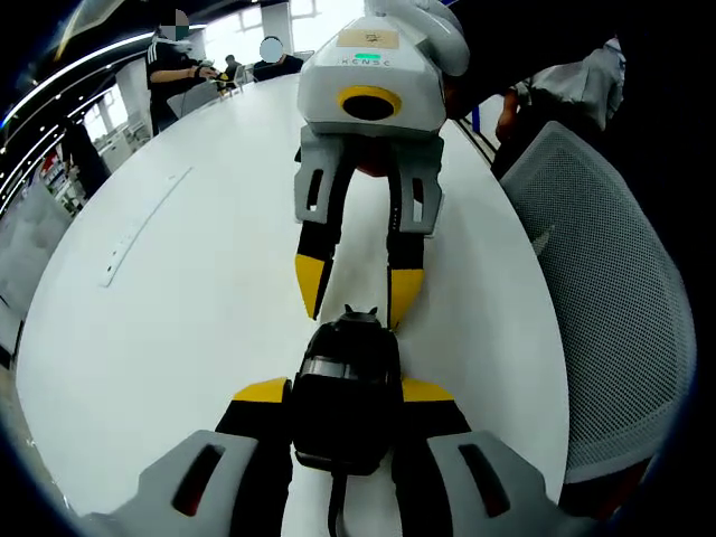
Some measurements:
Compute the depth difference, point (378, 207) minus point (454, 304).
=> 2.9 inches
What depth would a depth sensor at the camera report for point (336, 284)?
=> 8.2 inches
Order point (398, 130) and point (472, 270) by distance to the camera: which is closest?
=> point (398, 130)
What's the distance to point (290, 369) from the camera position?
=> 6.4 inches
